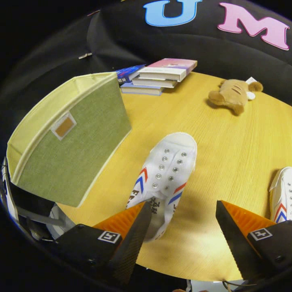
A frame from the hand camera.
[INFO] camera depth of the brown plush toy located at x=233, y=95: 302 millimeters
[INFO] farther target (the green fabric storage box located at x=71, y=138, the wooden table located at x=241, y=142): the wooden table
[INFO] pixel x=134, y=179 range from camera: 257 millimeters
